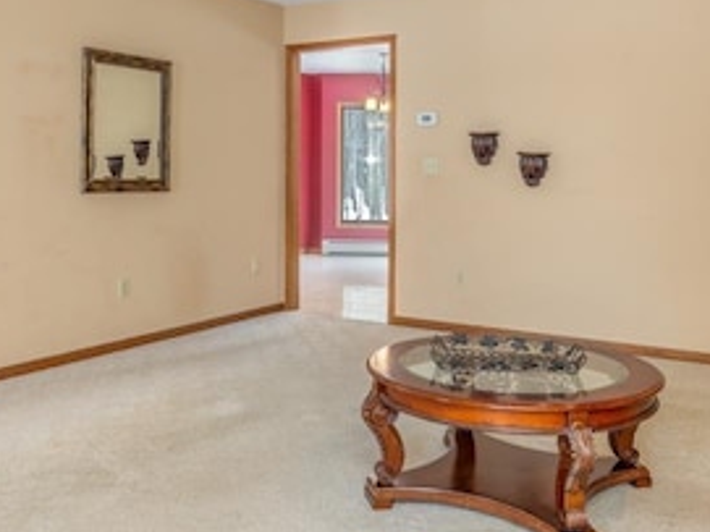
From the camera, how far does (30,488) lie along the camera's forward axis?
9.41 ft

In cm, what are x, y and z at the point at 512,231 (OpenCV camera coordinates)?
(104, -23, 549)

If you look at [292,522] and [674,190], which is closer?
[292,522]

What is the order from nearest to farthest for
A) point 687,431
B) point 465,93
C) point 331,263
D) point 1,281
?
1. point 687,431
2. point 1,281
3. point 465,93
4. point 331,263

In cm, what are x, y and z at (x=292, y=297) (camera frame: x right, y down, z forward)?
(-50, 24, 659)

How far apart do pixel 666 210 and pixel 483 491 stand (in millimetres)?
2870

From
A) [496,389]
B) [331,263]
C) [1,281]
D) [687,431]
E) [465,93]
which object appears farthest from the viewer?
[331,263]

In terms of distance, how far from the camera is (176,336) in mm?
5493

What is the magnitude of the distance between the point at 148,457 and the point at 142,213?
238 centimetres

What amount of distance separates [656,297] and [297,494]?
9.90ft

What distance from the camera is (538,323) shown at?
17.8ft

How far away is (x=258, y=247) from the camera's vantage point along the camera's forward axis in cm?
621

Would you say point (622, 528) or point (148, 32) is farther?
point (148, 32)

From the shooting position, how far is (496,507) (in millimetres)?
2613

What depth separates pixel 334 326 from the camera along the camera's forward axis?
5897 millimetres

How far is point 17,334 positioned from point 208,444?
1717 mm

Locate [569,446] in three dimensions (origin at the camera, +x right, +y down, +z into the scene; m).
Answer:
(0.61, 0.51, 2.42)

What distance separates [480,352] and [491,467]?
0.39 m

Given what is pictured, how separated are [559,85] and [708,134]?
0.96 meters

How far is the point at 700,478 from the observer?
3025mm

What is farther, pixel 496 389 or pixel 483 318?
pixel 483 318

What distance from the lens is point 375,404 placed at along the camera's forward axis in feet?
9.04

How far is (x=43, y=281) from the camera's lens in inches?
182
